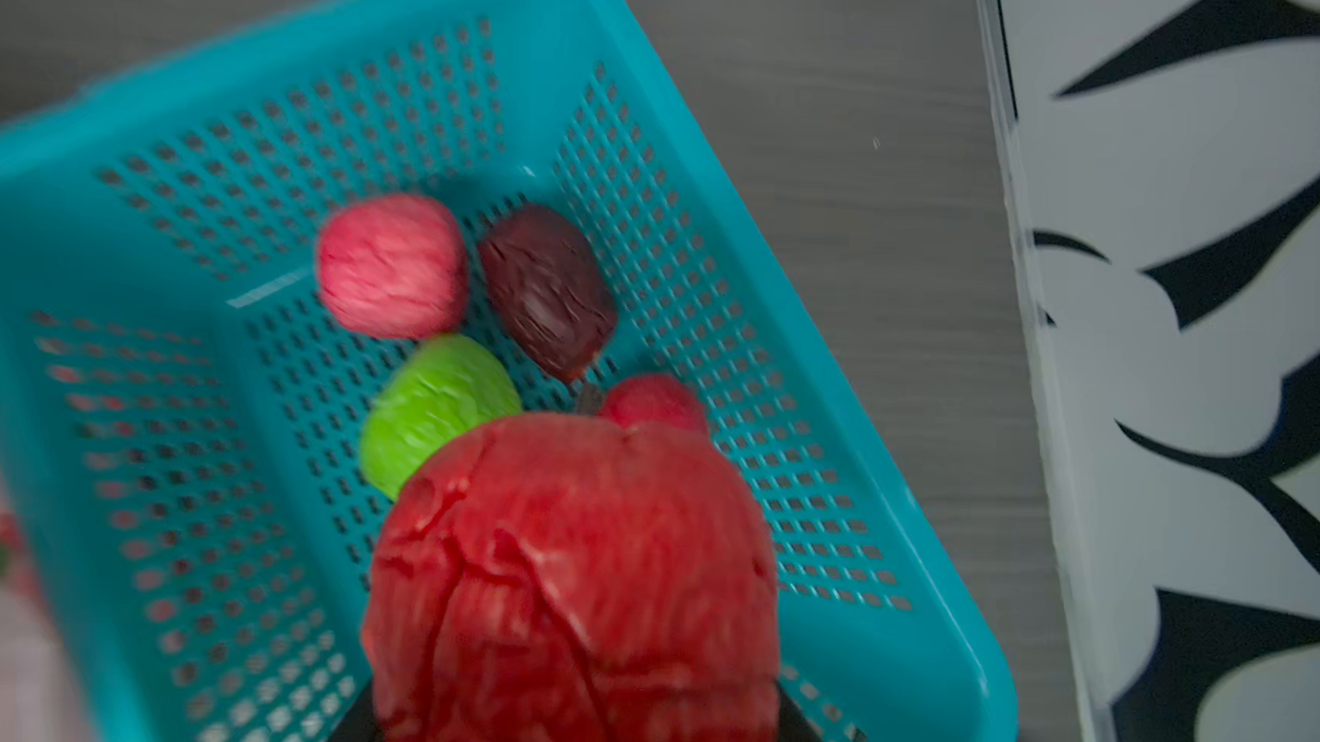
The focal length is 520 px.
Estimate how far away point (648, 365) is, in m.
0.286
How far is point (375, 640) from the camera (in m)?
0.065
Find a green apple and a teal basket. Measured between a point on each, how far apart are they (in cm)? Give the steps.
Green apple: at (453, 390), depth ≈ 19.8 cm
Teal basket: at (171, 384), depth ≈ 22.4 cm
Gap in the image plane ≈ 12.9 cm
Depth gap = 22.4 − 19.8 = 2.6 cm
Distance = √(gap in the image plane² + depth gap²) = √(12.9² + 2.6²) = 13.2 cm
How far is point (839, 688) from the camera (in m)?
0.225
